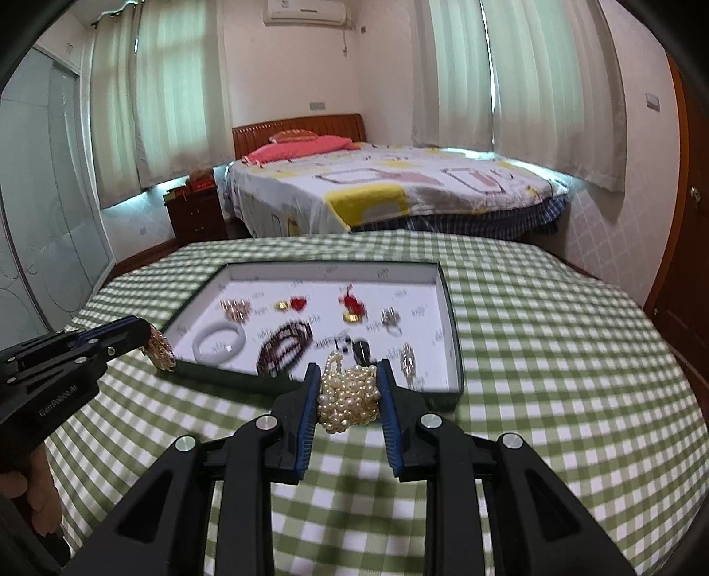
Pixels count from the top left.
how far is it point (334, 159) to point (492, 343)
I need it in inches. Roughly 56.8 in
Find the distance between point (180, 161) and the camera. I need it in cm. Roughly 181.1 cm
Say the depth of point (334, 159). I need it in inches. Roughly 55.0 in
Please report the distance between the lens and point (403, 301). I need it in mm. Roughly 341 mm
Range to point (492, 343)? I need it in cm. Roughly 26.8 cm
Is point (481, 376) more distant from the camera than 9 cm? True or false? True
